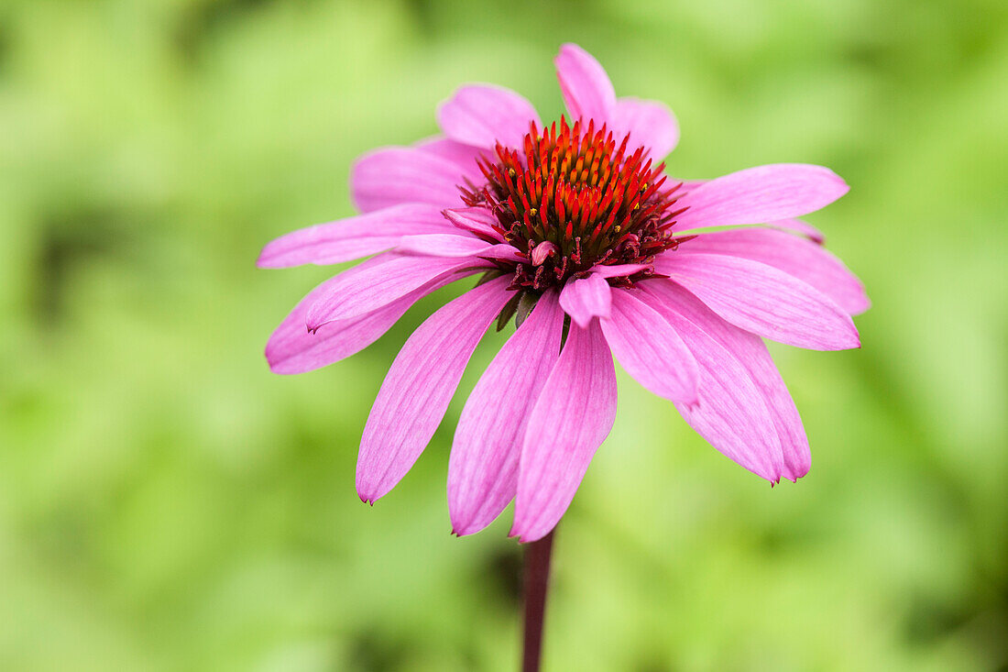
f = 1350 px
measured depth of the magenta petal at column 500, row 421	19 centimeters
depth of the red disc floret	21 centimeters
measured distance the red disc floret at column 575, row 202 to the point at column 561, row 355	3 centimeters
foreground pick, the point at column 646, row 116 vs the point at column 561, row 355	the point at column 561, row 355
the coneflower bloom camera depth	19 centimeters
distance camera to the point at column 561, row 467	18 centimeters
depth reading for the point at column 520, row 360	20 centimeters
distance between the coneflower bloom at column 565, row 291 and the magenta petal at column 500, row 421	2 centimeters
